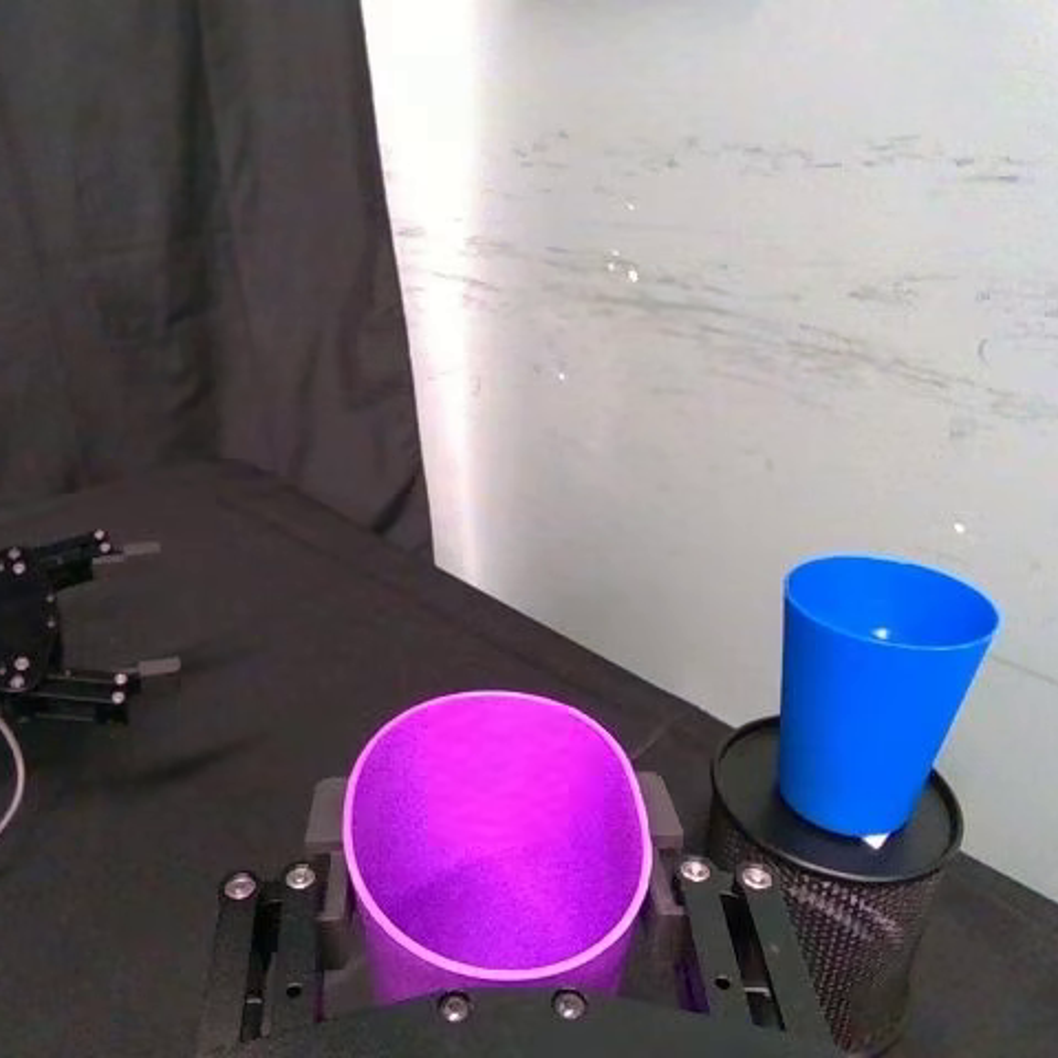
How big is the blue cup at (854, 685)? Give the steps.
Actual span ~ 9.6 cm
Opposite edges: (797, 811), (910, 563)
Apparent span = sqrt((910 - 797)**2 + (811 - 563)**2) = 273 px
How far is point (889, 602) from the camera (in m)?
0.308
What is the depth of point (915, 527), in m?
0.653
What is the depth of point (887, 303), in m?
0.622
